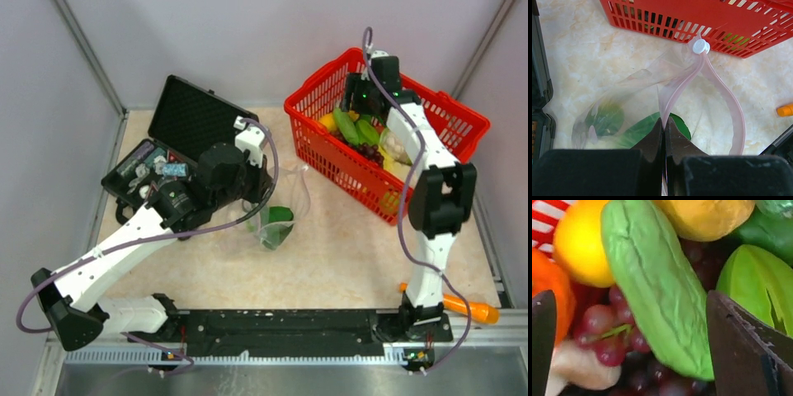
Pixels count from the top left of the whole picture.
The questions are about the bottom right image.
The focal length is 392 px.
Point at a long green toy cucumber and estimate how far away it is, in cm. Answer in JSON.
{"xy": [656, 276], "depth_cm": 20.9}
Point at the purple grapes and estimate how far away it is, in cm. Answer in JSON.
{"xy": [647, 394], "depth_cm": 25.3}
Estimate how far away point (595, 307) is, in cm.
25.0
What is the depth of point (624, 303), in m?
0.25
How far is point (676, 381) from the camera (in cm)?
24.0
